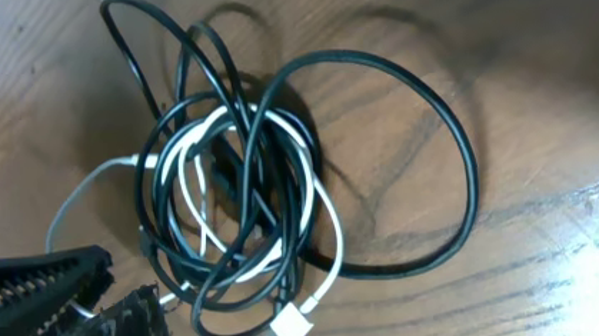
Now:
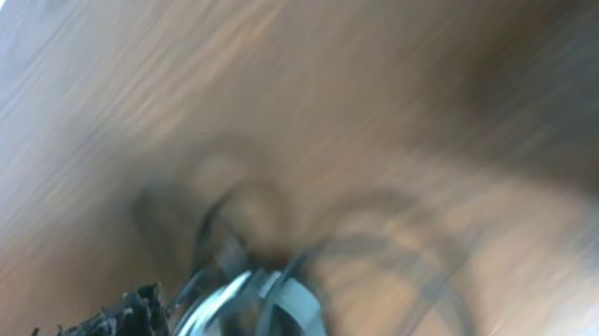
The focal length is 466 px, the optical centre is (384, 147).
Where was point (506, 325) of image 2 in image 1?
[518, 150]
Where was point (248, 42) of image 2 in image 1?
out of view
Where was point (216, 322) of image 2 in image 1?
[204, 156]
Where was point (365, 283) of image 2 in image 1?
[360, 110]
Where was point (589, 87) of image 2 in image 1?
out of view
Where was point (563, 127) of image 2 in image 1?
out of view
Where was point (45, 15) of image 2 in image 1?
out of view
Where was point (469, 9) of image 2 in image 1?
out of view
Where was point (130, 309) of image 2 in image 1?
on the gripper
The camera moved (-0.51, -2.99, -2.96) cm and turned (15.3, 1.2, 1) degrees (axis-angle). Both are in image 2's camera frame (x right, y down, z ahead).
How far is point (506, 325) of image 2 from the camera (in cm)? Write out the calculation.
Match in image 1: (518, 150)
Lens distortion: small
With the camera's turn undone = (518, 150) rotated by (-15.3, -1.2, -1) degrees = (513, 275)
Shift in y = 275 − 325 = -50 px
Pixels from centre = 275 − 147 = 128 px
Depth = (focal length × move down − pixels from centre × move ahead) / shift = (466 × (-2.99) − 128 × (-2.96)) / (-50) = (-1393.34 − (-378.88)) / (-50) = -1014.46 / (-50) = 20.3 cm
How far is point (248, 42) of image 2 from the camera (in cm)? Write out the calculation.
Match in image 1: out of view, so can't triangulate
Depth by eye ≈ 30.0 cm
